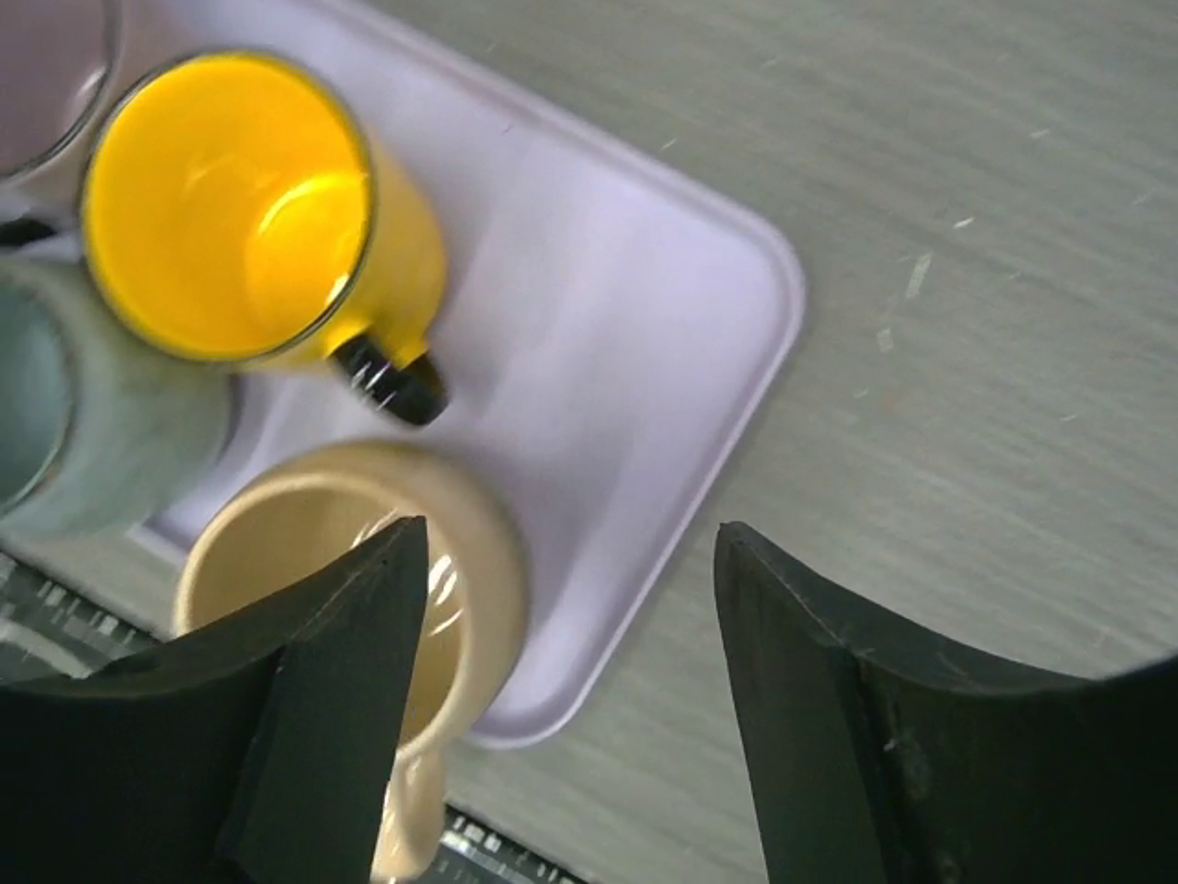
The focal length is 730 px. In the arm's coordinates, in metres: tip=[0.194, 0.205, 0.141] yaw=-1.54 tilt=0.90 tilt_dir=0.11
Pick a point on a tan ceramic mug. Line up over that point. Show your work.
Tan ceramic mug: at (258, 553)
Where the gripper would land: (608, 505)
Offset right in the image ~ -0.107 m
Offset up in the image ~ -0.013 m
Image right, in the arm's axes = (cos(yaw), sin(yaw)) = (cos(-1.54), sin(-1.54)) = (0.031, -1.000)
Image up, in the arm's axes = (-sin(yaw), cos(yaw)) = (1.000, 0.031)
Move = offset right * image right + offset up * image up = -0.107 * (0.031, -1.000) + (-0.013) * (1.000, 0.031) = (-0.016, 0.107) m
New position = tip + move = (0.194, 0.205) + (-0.016, 0.107) = (0.178, 0.312) m
Length of the move = sqrt((-0.016)**2 + 0.107**2) = 0.108 m
Lined up before moving (within 0.02 m)? 0.108 >= 0.02, so no
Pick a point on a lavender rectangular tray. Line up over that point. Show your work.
Lavender rectangular tray: at (608, 332)
Where the gripper would land: (608, 505)
Offset right in the image ~ 0.000 m
Offset up in the image ~ 0.066 m
Image right, in the arm's axes = (cos(yaw), sin(yaw)) = (cos(-1.54), sin(-1.54)) = (0.031, -1.000)
Image up, in the arm's axes = (-sin(yaw), cos(yaw)) = (1.000, 0.031)
Move = offset right * image right + offset up * image up = 0.000 * (0.031, -1.000) + 0.066 * (1.000, 0.031) = (0.066, 0.002) m
New position = tip + move = (0.194, 0.205) + (0.066, 0.002) = (0.260, 0.207) m
Length of the move = sqrt(0.066**2 + 0.002**2) = 0.066 m
Lined up before moving (within 0.02 m)? 0.066 >= 0.02, so no
